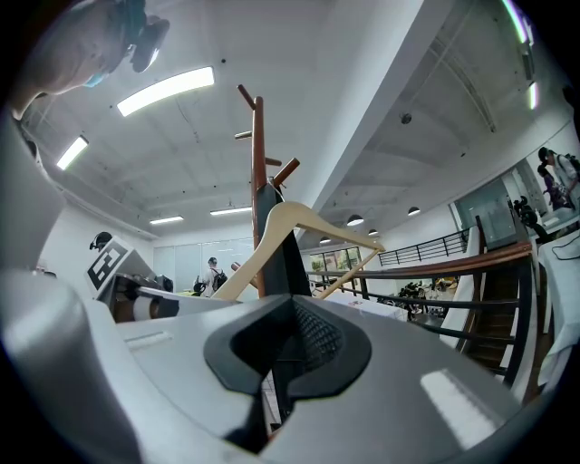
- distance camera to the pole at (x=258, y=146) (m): 0.3
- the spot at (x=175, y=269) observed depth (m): 3.9
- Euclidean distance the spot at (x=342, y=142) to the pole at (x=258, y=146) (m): 1.3
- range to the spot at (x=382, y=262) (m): 6.3
